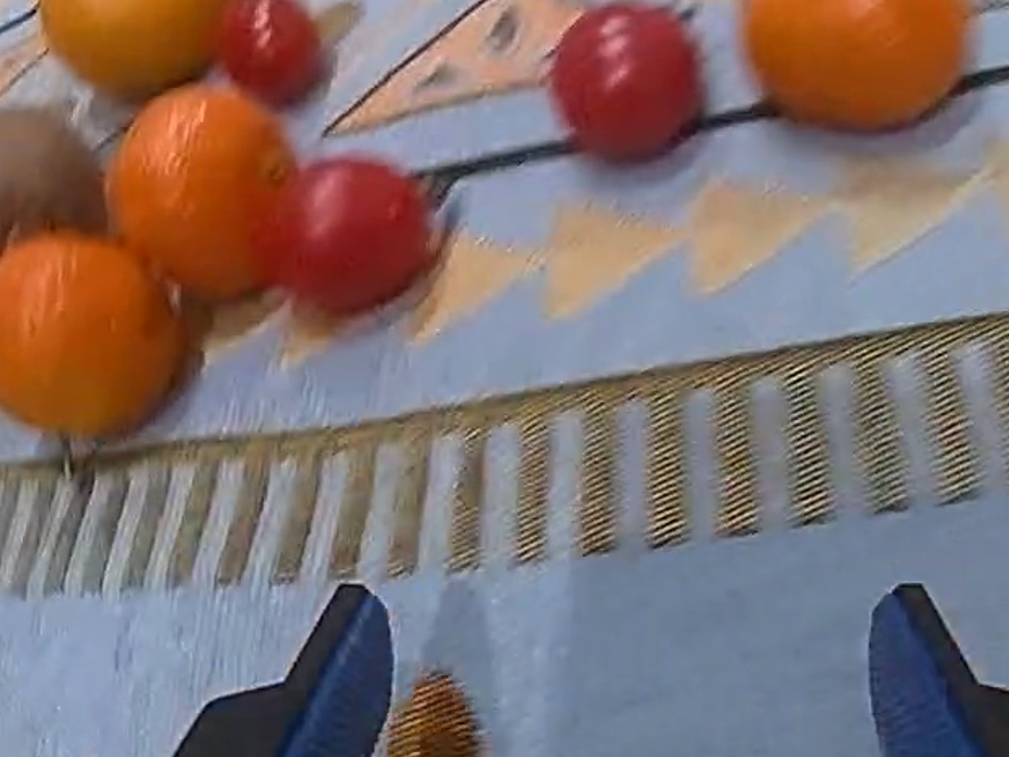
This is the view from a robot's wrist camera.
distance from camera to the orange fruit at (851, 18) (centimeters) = 16.4
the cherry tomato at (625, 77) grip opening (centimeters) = 2.8
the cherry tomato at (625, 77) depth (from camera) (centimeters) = 17.9
